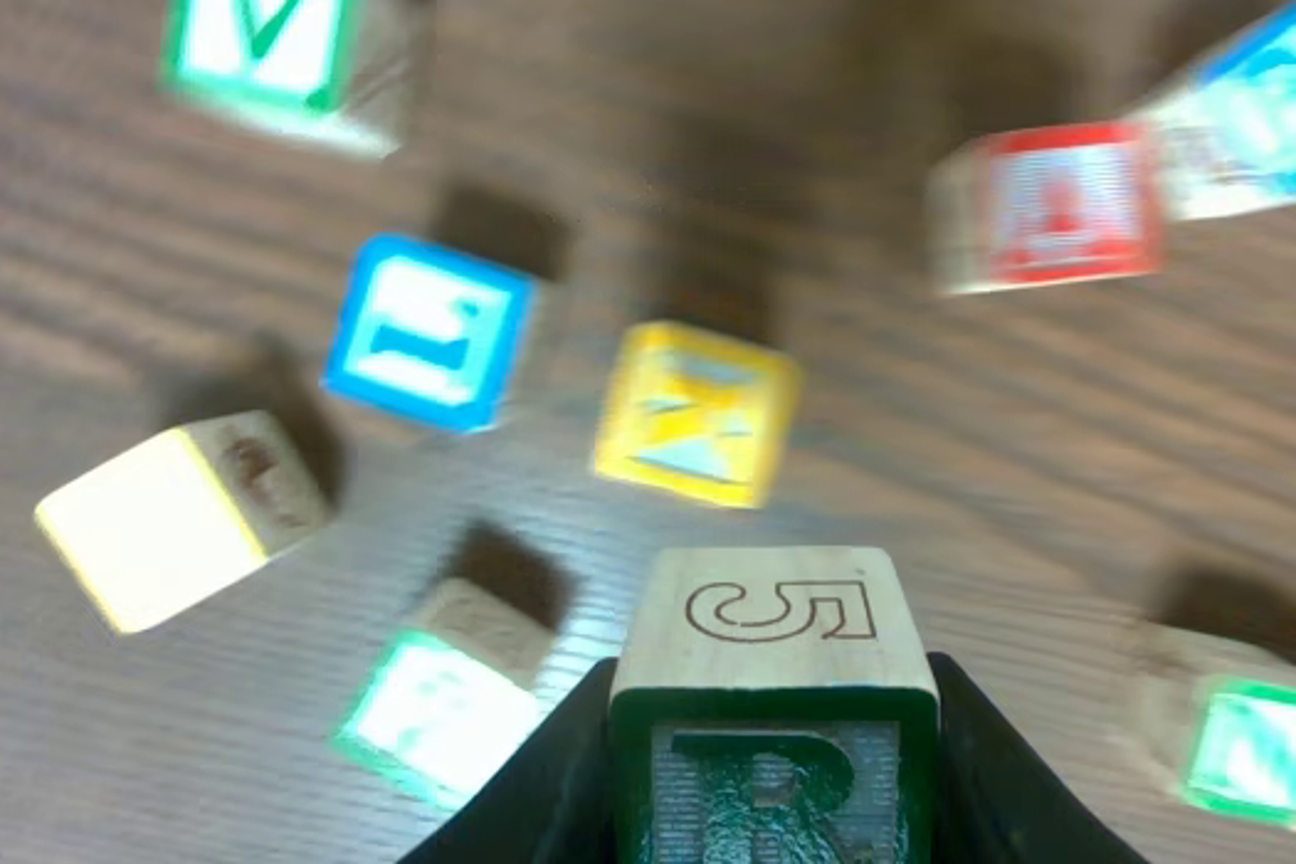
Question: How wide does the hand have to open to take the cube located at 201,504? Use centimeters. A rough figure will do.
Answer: 3cm

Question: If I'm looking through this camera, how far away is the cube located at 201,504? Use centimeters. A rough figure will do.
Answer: 15cm

